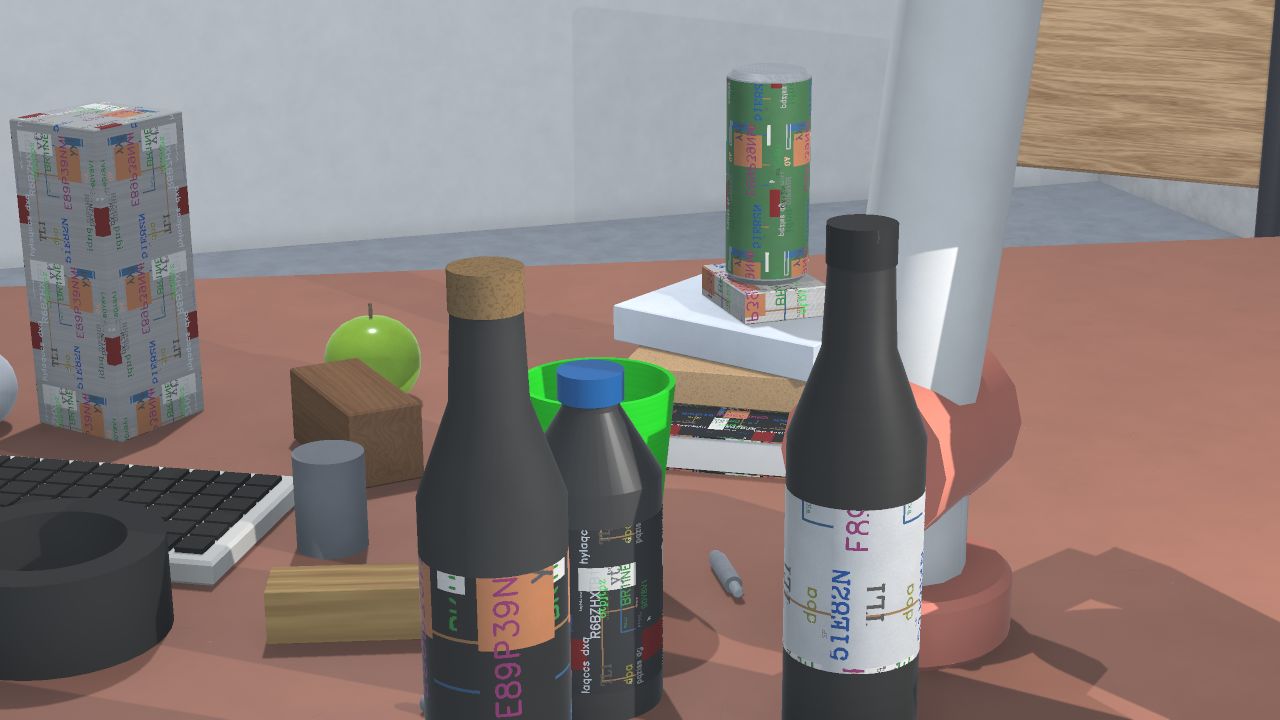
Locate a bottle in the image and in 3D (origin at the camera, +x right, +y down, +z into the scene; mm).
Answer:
[855, 498], at (90, 58, 831)

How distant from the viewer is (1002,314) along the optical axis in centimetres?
152.3

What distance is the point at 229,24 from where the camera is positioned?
13.976 feet

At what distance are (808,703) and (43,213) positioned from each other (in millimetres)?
628

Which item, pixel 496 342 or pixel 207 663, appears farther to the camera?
pixel 207 663

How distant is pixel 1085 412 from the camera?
1.30m

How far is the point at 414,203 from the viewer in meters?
4.50

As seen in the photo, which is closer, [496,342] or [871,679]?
[496,342]

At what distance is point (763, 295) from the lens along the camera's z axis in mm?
1251

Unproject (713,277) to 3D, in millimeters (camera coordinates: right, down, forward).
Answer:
(48, -54, 1297)

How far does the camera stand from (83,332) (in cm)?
125.0

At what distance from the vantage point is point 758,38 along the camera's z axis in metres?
4.64

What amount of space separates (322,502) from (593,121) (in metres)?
3.56

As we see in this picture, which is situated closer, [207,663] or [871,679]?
[871,679]

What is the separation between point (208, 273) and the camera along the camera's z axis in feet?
13.82

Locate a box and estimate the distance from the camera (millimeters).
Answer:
[108,267], 1225 millimeters

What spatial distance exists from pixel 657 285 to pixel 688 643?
0.66 meters

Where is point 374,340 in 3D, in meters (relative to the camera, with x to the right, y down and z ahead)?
(-0.172, -0.013, 1.294)

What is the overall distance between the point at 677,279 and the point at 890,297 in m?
0.81
